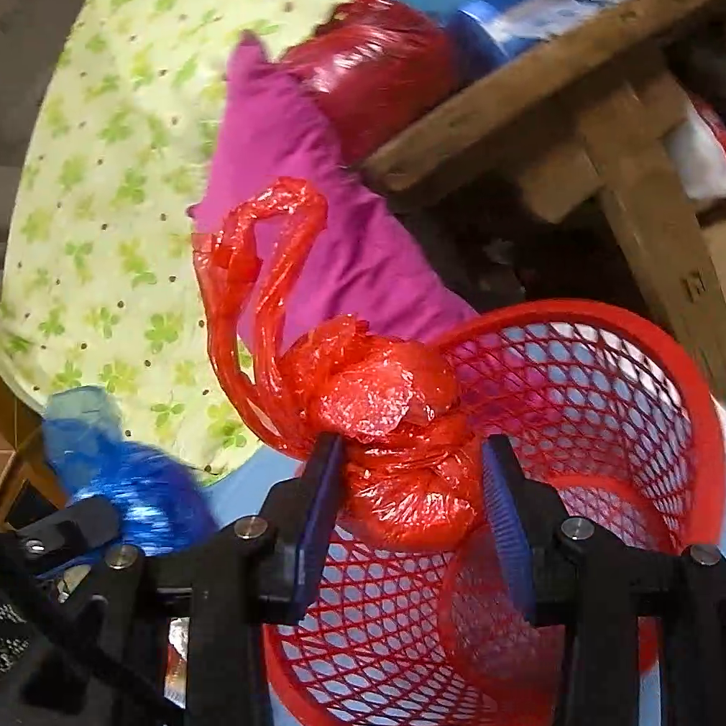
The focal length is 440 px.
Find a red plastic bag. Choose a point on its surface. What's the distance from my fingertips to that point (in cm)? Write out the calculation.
Where the fingertips would meet: pixel (409, 448), depth ~ 12.9 cm
Red plastic bag: pixel (384, 392), depth ~ 11.6 cm
Forward = object depth - fingertip depth = 11.6 - 12.9 = -1.3 cm
Right of the fingertips ~ -0.7 cm
Down from the fingertips ~ -1.9 cm
Distance = sqrt(forward**2 + right**2 + down**2) = sqrt((-1.3)**2 + (-0.7)**2 + (-1.9)**2) = 2.4 cm
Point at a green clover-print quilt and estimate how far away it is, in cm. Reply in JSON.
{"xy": [100, 291], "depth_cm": 100.0}
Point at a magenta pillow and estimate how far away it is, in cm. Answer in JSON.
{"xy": [368, 269], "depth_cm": 29.6}
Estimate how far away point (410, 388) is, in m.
0.116
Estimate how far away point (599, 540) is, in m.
0.068
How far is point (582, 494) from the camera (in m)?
0.271
